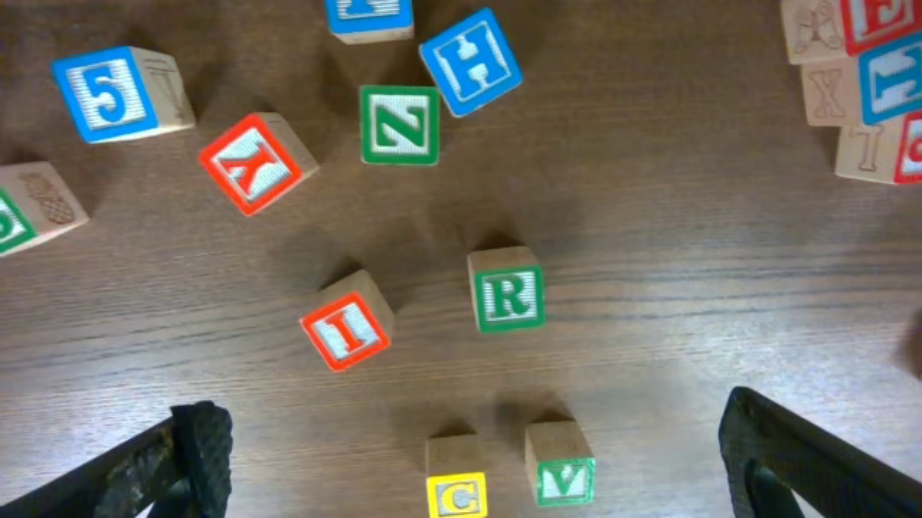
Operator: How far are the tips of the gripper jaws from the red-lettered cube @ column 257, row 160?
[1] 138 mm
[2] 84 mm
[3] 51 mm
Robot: 1
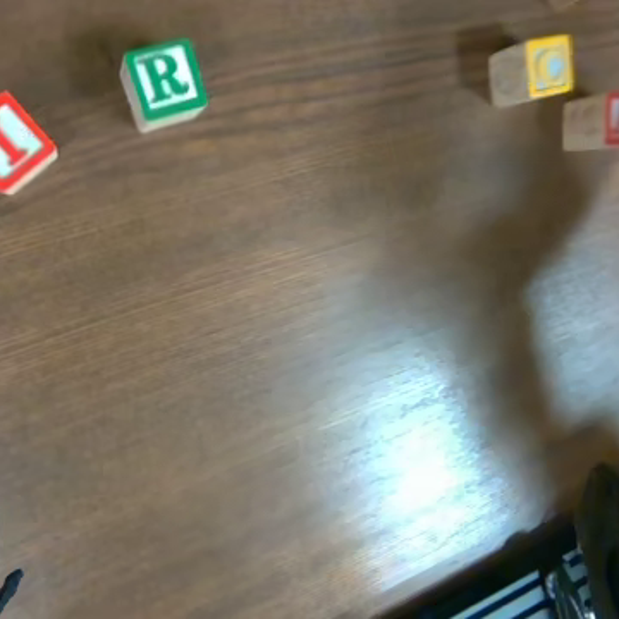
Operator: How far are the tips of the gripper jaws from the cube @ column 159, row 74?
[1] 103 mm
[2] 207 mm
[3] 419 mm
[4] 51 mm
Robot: 2
